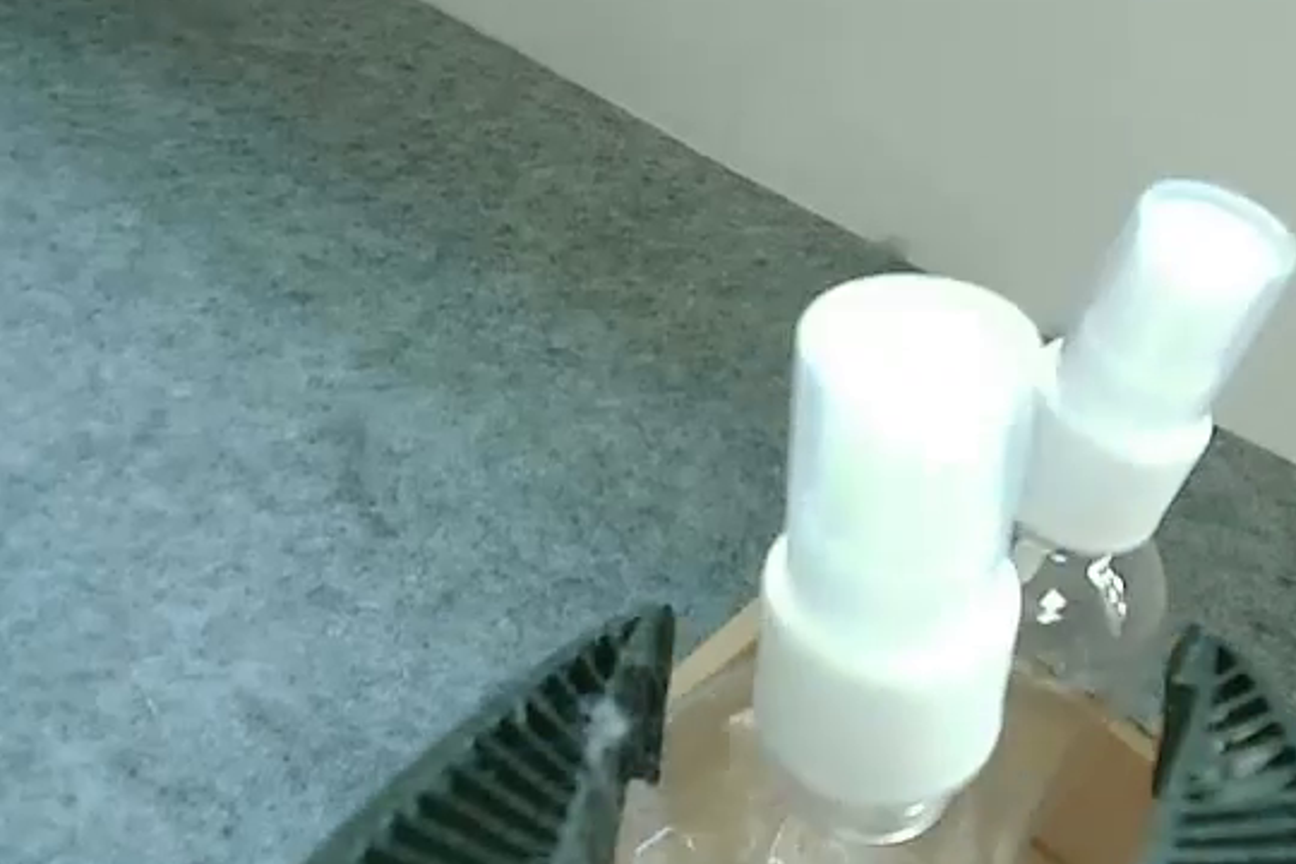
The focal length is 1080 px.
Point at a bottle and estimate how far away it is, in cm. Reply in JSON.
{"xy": [1198, 267], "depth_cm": 11.3}
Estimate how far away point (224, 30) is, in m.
0.389
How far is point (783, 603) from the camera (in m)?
0.105
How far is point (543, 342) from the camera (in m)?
0.299
